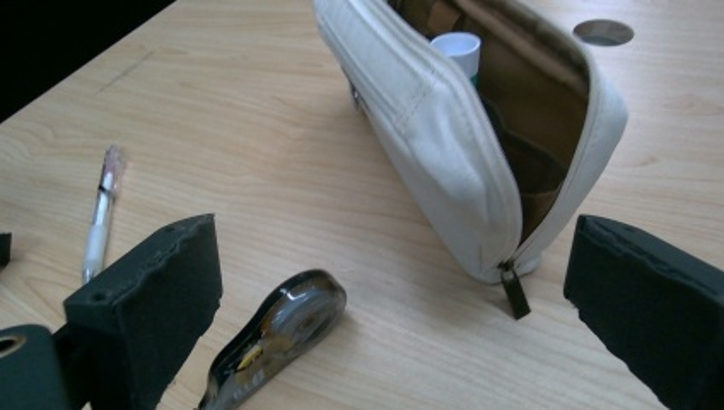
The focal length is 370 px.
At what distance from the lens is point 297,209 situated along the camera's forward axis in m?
0.26

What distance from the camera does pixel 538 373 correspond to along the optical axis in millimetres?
177

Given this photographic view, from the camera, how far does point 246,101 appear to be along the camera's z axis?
0.35 meters

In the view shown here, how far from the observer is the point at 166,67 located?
16.38 inches

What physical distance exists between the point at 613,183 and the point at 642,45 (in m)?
0.17

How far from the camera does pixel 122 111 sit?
14.63 inches

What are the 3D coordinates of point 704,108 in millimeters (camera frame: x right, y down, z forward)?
(249, -70, 267)

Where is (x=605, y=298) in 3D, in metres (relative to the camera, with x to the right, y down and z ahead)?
(0.052, 0.020, 0.078)

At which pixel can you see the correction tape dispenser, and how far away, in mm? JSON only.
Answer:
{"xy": [279, 337], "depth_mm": 171}

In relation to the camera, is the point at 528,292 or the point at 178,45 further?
the point at 178,45

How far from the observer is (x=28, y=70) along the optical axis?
680mm

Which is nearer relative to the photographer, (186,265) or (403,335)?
(186,265)

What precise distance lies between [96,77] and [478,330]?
48.2 cm

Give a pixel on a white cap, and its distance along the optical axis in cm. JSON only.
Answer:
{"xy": [456, 46], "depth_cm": 18.6}

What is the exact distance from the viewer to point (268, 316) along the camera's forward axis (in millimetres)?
167

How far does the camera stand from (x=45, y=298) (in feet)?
0.80

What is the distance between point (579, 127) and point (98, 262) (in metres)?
0.29

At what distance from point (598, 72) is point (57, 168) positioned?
0.41 metres

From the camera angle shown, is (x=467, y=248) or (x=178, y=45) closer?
(x=467, y=248)
